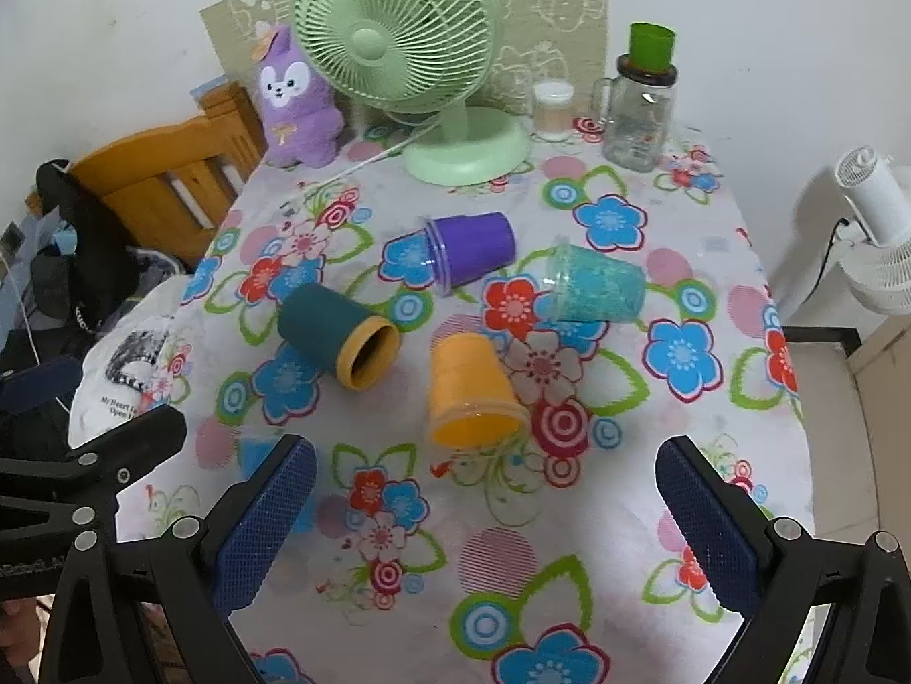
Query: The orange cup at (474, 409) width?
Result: 2.4 inches.
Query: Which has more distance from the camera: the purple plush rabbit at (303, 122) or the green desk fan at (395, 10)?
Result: The purple plush rabbit.
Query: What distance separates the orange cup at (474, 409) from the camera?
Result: 10.4 inches.
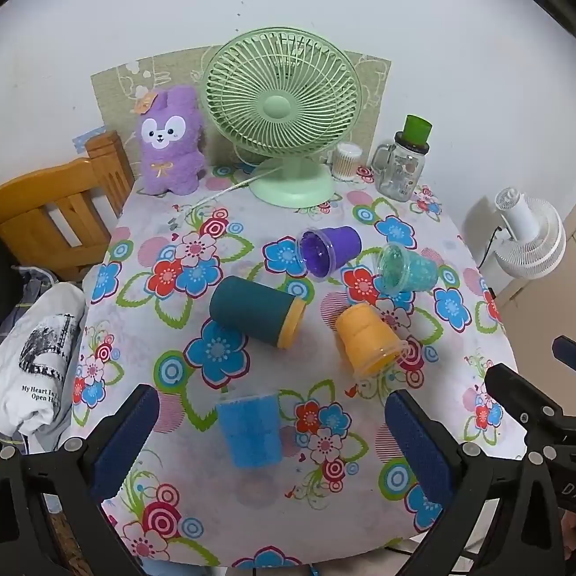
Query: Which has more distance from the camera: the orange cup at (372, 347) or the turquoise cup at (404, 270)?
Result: The turquoise cup.
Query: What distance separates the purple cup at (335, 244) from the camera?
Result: 14.0 inches.
